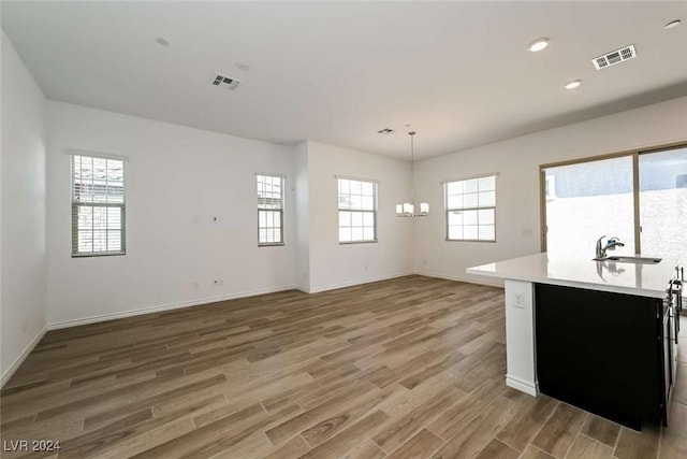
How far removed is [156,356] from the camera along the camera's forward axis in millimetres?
2855

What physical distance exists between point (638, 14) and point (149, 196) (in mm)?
6073

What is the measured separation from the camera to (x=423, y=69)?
3084mm

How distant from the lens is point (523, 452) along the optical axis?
1555 millimetres

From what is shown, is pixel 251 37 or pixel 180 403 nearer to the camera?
pixel 180 403

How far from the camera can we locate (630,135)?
4.26 metres

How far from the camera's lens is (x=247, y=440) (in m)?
1.68

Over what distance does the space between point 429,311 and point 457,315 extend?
40 cm

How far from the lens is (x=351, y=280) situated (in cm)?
621

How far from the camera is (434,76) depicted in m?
3.24

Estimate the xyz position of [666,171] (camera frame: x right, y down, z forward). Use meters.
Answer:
(4.74, -0.85, 4.05)

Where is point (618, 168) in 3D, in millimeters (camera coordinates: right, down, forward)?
(4463, -992, 4477)

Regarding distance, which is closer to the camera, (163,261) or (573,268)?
(573,268)

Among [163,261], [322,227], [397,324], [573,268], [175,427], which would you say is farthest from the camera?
[322,227]

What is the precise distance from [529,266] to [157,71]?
4317 mm

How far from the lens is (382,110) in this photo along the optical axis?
4156 millimetres

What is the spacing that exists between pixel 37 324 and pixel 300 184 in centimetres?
424

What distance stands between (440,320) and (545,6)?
340 cm

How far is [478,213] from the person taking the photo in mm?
6203

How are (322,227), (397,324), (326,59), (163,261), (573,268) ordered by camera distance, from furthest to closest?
(322,227)
(163,261)
(397,324)
(326,59)
(573,268)

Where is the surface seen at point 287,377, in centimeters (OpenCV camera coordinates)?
(-49, 129, 240)

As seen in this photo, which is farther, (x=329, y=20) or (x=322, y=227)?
(x=322, y=227)

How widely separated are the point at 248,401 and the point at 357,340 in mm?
1404
